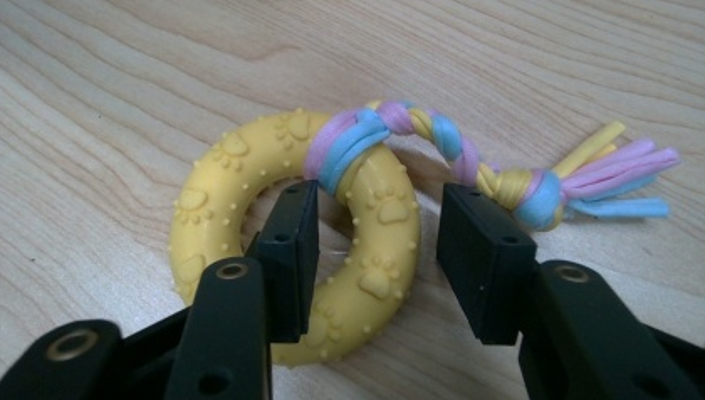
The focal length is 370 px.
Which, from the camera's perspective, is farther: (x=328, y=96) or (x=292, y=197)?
(x=328, y=96)

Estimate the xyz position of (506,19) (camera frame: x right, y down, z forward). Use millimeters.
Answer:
(56, -66, 132)

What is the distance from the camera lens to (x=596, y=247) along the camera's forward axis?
0.357ft

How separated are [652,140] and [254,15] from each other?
0.144 metres

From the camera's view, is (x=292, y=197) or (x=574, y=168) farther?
(x=574, y=168)

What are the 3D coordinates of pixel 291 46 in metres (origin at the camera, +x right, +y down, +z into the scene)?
(-0.022, -0.056, 0.132)

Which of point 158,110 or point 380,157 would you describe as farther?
point 158,110

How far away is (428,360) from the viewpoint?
0.102m

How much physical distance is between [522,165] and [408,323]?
0.201 feet

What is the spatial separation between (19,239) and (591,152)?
0.594ft

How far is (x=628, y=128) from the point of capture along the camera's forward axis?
0.390 ft

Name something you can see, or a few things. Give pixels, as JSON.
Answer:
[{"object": "yellow ring toy", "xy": [385, 227]}]

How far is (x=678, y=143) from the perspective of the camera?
0.383 ft

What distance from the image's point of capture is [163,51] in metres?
0.134

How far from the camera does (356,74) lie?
0.419ft

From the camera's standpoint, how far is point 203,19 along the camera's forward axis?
0.450ft

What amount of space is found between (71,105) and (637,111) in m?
0.195

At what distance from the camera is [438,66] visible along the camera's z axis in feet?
0.418
